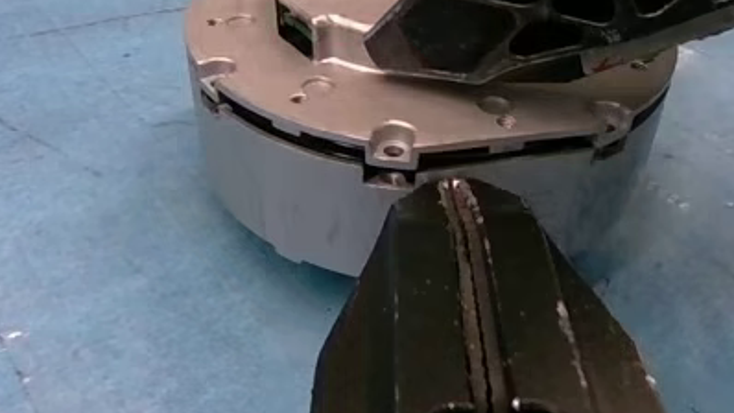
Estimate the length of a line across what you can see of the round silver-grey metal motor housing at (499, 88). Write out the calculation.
Real size ≈ 7.8 cm
Opposite edges: (197, 118), (672, 71)
Size in pixels = √((672 − 197)² + (118 − 71)²) = 477 px
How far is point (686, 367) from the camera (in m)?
0.124
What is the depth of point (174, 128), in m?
0.168
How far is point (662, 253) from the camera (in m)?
0.145
